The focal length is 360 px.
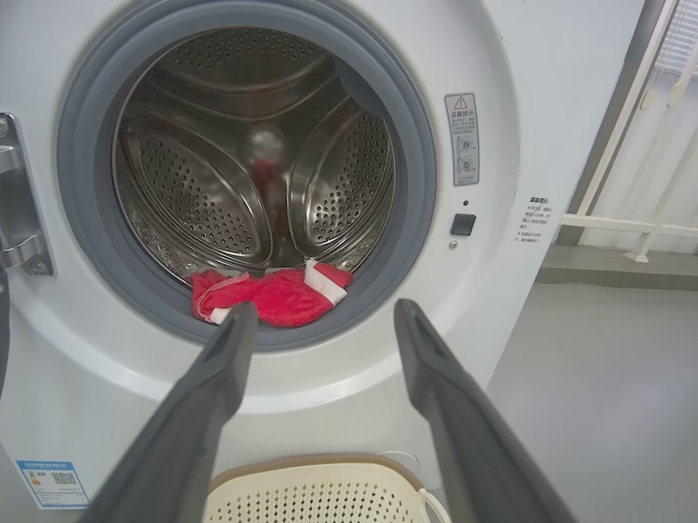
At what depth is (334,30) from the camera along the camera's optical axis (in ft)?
0.809

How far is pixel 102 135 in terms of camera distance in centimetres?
25.9

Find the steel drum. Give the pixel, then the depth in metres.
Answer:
(265,184), 0.647 metres

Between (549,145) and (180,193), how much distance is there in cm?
56.6

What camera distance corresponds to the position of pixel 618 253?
4.974 feet

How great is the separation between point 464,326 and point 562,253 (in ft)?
4.108

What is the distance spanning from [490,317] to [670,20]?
4.499ft

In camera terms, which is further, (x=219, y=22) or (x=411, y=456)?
(x=411, y=456)

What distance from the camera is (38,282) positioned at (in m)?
0.294

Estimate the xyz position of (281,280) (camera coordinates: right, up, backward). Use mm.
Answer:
(-83, -24, -429)

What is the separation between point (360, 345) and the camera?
403 mm

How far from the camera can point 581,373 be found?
90.2 cm

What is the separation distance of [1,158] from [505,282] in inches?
17.64

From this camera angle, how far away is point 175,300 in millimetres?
359

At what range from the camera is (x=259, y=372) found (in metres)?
0.397

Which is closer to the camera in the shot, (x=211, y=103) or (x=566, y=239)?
(x=211, y=103)

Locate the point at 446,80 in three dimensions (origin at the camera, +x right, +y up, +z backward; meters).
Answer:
(0.078, 0.146, -0.285)

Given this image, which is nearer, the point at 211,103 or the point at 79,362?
the point at 79,362
